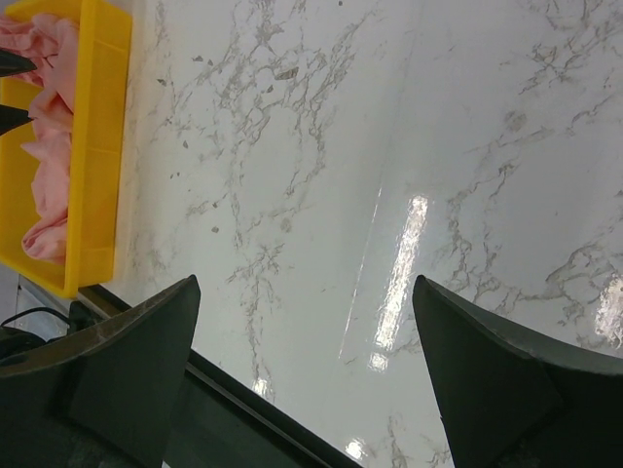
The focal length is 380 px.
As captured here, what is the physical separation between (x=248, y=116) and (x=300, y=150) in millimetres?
73

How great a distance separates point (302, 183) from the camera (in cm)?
33.2

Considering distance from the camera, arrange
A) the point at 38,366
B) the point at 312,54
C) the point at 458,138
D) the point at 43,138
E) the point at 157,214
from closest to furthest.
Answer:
the point at 38,366 < the point at 458,138 < the point at 312,54 < the point at 157,214 < the point at 43,138

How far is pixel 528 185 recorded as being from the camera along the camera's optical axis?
23.6 centimetres

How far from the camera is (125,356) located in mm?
91

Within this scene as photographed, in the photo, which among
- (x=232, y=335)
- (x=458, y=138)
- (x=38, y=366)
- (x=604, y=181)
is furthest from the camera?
(x=232, y=335)

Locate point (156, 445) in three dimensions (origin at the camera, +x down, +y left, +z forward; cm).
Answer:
(6.0, 4.4, 10.8)

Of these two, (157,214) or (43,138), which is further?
(43,138)

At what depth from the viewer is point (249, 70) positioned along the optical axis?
1.194ft

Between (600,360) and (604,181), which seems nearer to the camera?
(600,360)

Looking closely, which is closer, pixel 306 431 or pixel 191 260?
pixel 306 431

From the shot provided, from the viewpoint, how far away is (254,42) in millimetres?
360

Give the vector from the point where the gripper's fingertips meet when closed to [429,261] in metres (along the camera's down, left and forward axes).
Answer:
(-0.002, -0.088, 0.123)

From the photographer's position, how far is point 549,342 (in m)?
0.085

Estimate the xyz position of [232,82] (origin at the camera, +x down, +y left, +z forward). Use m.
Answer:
(-0.151, 0.077, 0.377)

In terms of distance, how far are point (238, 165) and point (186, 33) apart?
17.1 centimetres

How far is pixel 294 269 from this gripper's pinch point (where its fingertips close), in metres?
0.191

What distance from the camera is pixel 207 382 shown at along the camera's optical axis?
0.410 metres

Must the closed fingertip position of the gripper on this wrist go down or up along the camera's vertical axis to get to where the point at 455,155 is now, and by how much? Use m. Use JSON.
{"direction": "up", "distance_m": 0.075}

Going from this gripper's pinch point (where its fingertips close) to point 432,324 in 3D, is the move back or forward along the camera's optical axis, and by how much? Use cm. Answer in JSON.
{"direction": "back", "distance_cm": 2.2}

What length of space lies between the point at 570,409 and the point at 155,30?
0.522 meters

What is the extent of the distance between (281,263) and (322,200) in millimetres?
71

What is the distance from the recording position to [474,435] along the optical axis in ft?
0.314

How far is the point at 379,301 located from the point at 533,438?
8.83 inches

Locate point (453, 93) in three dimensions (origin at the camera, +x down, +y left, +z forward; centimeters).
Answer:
(-9.7, -9.9, 26.0)

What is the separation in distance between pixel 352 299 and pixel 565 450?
243mm

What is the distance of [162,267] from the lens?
0.449 meters
